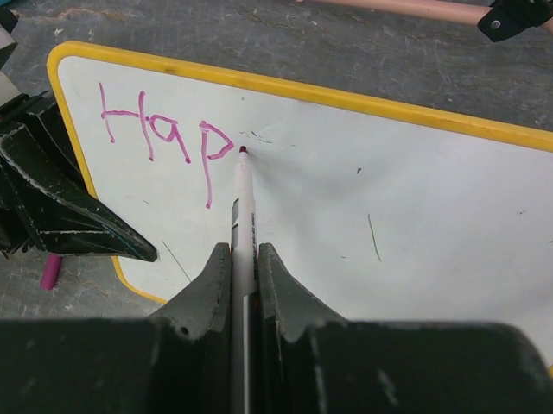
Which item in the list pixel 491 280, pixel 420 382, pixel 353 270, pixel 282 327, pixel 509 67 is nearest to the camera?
pixel 420 382

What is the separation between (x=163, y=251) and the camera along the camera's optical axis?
0.855 ft

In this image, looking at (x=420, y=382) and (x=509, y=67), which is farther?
(x=509, y=67)

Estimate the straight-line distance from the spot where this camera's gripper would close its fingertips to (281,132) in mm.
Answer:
57

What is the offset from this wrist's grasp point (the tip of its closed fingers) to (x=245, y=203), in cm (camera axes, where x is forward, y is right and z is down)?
(0.2, -0.1, -1.9)

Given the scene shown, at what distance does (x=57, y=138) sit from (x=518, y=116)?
0.358 meters

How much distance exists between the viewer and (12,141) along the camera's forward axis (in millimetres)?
201

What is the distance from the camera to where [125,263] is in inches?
11.29

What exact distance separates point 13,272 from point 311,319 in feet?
1.247

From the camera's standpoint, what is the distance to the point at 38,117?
214 mm

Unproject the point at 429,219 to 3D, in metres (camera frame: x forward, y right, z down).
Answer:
(0.179, 0.071, 0.006)

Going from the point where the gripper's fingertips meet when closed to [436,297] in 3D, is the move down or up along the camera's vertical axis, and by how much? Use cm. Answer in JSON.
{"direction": "down", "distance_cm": 3.3}

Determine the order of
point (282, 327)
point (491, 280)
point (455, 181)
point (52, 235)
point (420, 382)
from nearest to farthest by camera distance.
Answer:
point (420, 382) < point (282, 327) < point (455, 181) < point (491, 280) < point (52, 235)

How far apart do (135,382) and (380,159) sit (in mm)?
149

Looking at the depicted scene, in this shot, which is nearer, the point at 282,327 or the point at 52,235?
the point at 282,327

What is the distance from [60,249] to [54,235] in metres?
0.015

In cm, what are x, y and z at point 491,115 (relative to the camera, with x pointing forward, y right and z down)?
(32.9, 18.2, -7.8)

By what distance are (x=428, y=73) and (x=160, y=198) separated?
26.1 cm

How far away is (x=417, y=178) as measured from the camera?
16.6cm

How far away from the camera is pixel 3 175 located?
0.686 ft

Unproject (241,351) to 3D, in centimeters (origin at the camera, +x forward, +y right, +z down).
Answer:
(9.0, -0.9, 3.5)

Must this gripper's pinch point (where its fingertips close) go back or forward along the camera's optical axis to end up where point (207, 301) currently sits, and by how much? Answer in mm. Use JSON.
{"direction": "back", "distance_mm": 62}

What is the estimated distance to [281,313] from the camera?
0.263 ft

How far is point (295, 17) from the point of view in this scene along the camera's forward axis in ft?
1.183

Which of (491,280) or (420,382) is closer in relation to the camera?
(420,382)

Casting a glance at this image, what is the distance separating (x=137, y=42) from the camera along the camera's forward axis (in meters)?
0.374

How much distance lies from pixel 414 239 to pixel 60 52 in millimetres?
196
